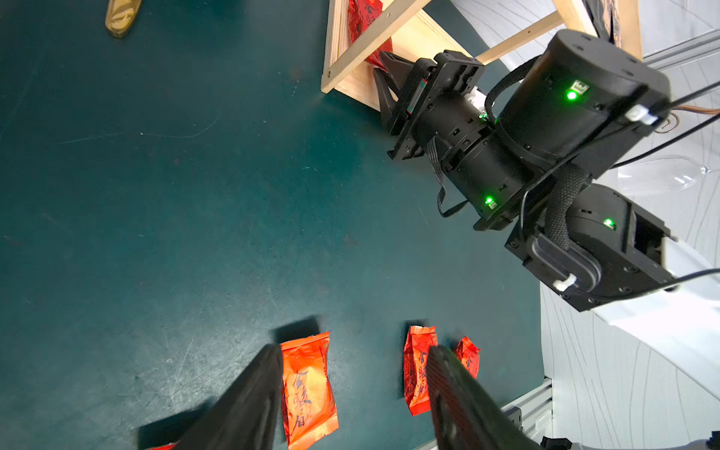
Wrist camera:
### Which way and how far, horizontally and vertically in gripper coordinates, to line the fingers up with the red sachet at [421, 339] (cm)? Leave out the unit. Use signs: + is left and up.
[-9.1, -21.2]

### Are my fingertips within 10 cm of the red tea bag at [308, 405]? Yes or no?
no

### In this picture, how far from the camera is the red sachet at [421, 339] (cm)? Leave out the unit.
35.0

